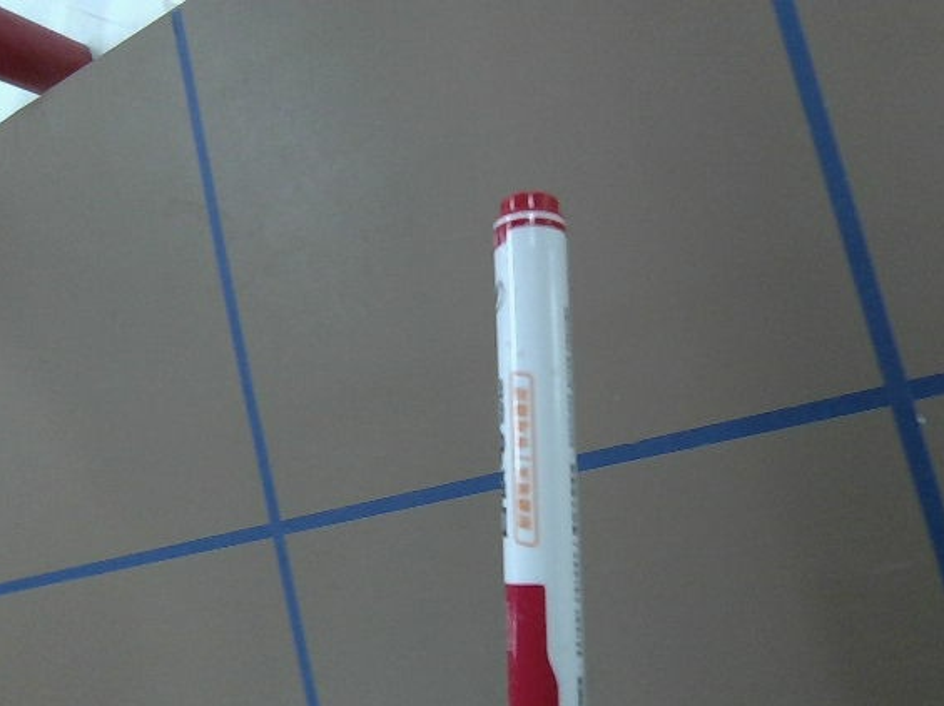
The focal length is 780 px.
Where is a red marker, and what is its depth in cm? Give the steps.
Pixel: (543, 568)
Edges: (505, 497), (575, 495)
Size in pixels = sqrt((575 - 505)^2 + (497 - 495)^2) = 70 px
True size: about 1.3 cm
Distance = focal length * true size / size in pixels = 780 * 1.3 / 70 = 14.5 cm
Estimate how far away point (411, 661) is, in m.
0.472
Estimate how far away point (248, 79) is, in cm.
51.4
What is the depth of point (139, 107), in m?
0.548
